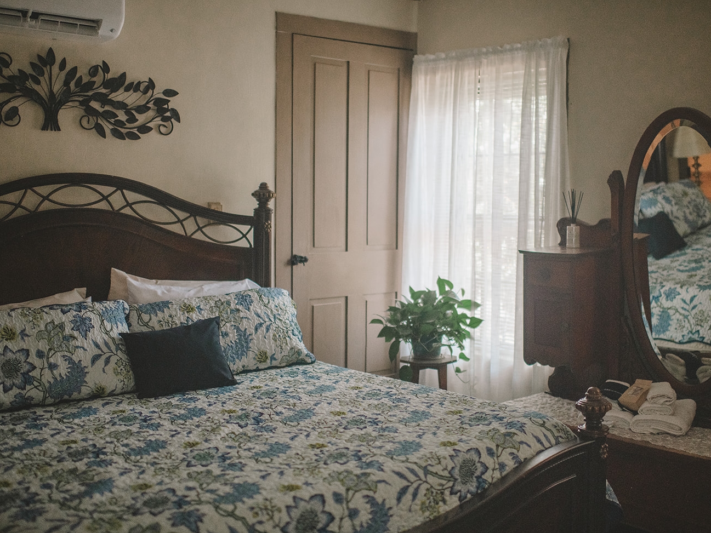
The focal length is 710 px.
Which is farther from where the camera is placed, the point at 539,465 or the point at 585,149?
the point at 585,149

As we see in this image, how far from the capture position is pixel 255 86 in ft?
12.9

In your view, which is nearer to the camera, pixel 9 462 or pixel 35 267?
pixel 9 462

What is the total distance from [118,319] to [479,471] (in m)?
1.58

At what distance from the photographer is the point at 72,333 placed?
266 cm

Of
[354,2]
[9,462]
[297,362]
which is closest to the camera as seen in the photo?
[9,462]

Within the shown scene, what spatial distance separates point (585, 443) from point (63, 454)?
1.60 metres

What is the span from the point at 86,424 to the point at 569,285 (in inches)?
86.1

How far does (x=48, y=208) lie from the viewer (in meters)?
3.30

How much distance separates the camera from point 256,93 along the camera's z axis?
3.94 m

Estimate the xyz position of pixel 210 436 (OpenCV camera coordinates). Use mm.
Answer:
(-439, 518, 2169)

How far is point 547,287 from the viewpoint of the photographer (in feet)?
11.3

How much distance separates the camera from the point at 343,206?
14.1 feet

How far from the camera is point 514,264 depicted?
4.01 meters

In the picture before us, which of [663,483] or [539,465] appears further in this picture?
[663,483]

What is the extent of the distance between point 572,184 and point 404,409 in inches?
75.8

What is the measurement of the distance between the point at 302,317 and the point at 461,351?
97cm

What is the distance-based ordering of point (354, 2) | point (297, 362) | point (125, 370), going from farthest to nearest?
1. point (354, 2)
2. point (297, 362)
3. point (125, 370)

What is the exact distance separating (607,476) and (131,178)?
261 centimetres

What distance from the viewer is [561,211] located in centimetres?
382

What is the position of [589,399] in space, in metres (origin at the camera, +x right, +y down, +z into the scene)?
(0.78, 0.44, 2.34)

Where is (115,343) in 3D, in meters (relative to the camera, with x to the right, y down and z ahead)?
(-0.91, 0.30, 2.74)

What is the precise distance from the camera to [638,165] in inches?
132
